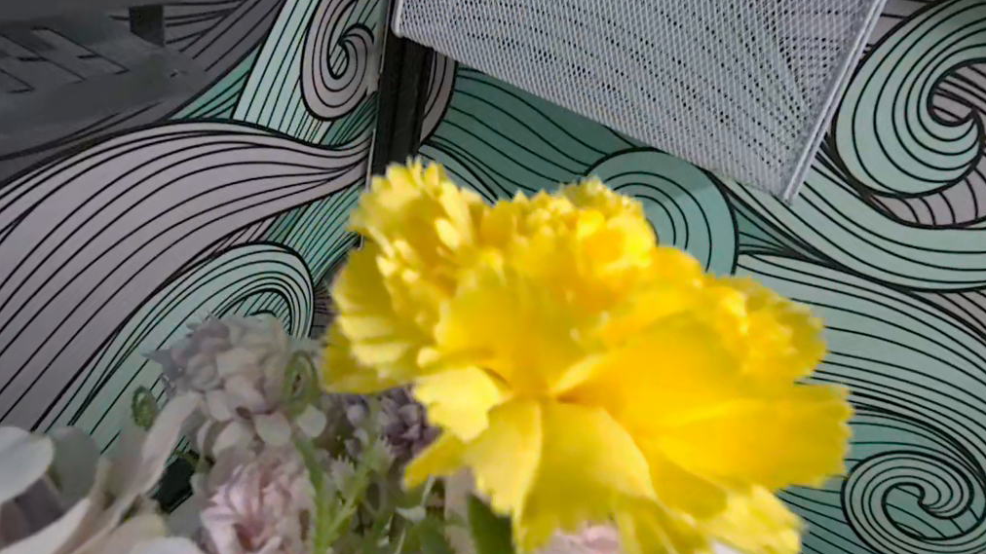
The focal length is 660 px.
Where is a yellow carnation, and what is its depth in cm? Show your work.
Location: (605, 371)
Endpoints: (329, 340), (844, 399)
Size in the image = √((844 - 329)² + (399 - 340)²) = 518 px
Physical size ≈ 6.4 cm
Depth = focal length × physical size / size in the image = 660 × 6.4 / 518 = 8.2 cm
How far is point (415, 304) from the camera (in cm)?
7.8
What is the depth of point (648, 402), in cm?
7.8
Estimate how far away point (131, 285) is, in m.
0.418
